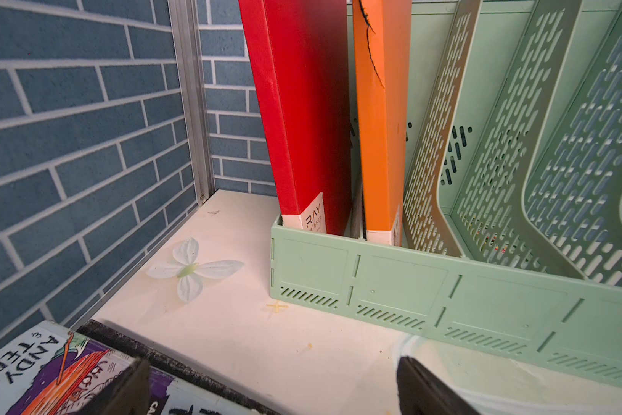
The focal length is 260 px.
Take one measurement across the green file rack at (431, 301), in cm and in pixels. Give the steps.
Physical size ≈ 36.0 cm
Edge pixels: (459, 2), (459, 344)
Size in the image = 344 − 2 = 342 px
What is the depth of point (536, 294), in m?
0.197
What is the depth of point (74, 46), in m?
0.272
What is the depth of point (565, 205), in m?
0.346
